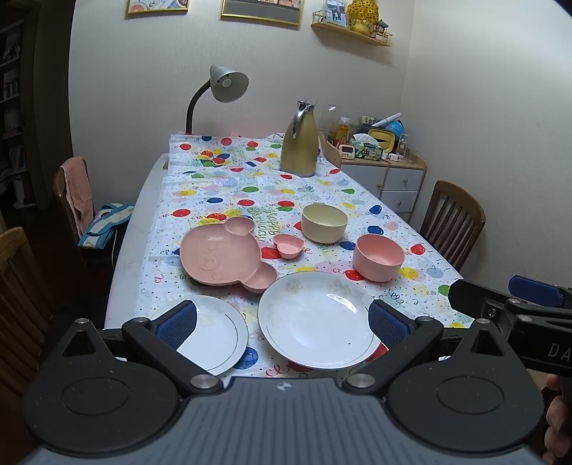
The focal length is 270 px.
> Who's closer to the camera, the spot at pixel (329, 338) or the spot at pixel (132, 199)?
the spot at pixel (329, 338)
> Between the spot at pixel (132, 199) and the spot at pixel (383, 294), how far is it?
~123.6 cm
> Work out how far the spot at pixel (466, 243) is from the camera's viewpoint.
~101.0 cm
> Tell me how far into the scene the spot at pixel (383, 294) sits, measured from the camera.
~48.7 cm
